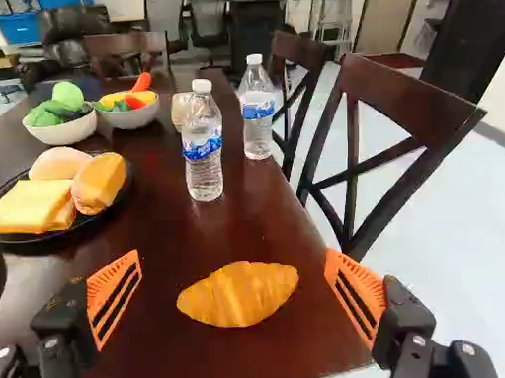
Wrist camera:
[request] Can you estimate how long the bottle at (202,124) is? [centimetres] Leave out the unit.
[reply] 19.2
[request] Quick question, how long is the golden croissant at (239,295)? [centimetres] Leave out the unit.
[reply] 13.0
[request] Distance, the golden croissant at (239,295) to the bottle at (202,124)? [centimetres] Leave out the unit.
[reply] 23.7
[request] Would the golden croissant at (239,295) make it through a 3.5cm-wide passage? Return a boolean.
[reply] false
